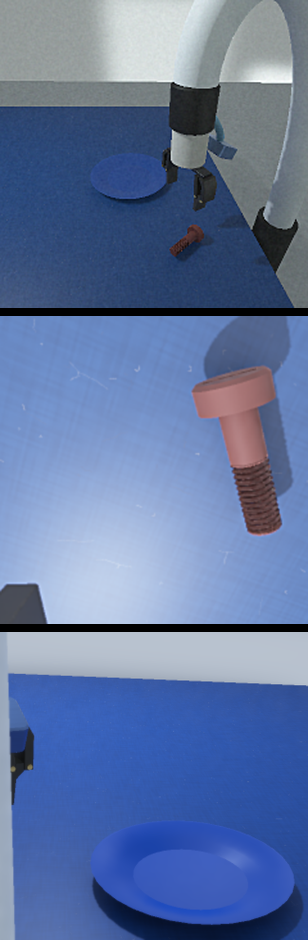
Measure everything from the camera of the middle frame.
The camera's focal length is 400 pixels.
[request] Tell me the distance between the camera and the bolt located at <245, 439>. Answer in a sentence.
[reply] In camera coordinates, the bolt located at <245, 439> has a depth of 7.3 inches.
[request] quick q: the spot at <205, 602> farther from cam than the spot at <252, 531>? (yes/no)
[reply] yes
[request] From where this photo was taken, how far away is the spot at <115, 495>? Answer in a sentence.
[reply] The camera sees the spot at <115, 495> at a depth of 9.2 inches.
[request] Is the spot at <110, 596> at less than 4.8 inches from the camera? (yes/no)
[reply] no
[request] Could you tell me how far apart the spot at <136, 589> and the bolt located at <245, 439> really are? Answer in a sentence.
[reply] The actual distance between the spot at <136, 589> and the bolt located at <245, 439> is close to 4.9 inches.
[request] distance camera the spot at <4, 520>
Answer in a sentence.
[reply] The distance between the camera and the spot at <4, 520> comes out to 9.7 inches.
